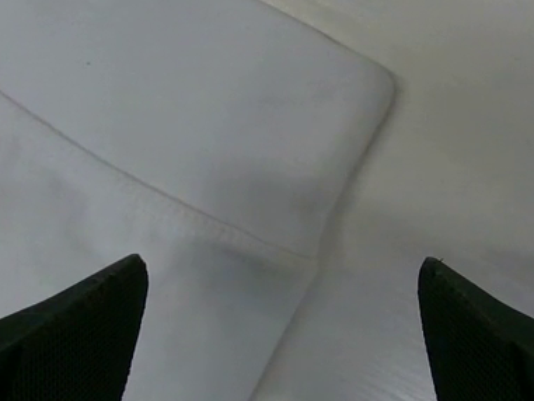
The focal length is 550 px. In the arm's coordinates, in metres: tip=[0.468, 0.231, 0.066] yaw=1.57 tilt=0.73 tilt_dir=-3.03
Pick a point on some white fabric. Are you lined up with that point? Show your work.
White fabric: at (67, 103)
Where the gripper would land if lowered straight down: (299, 233)
Offset right in the picture ≈ -0.082 m
Offset up in the picture ≈ 0.046 m
Picture right, in the arm's axes = (cos(yaw), sin(yaw)) = (cos(1.57), sin(1.57)) = (0.001, 1.000)
Picture up, in the arm's axes = (-sin(yaw), cos(yaw)) = (-1.000, 0.001)
Move = offset right * picture right + offset up * picture up = -0.082 * (0.001, 1.000) + 0.046 * (-1.000, 0.001) = (-0.046, -0.082) m
Goal = tip + move = (0.468, 0.231) + (-0.046, -0.082) = (0.422, 0.149) m
Distance to move = sqrt((-0.046)^2 + (-0.082)^2) = 0.094 m
Lined up (within 0.02 m)? 0.094 >= 0.02, so no
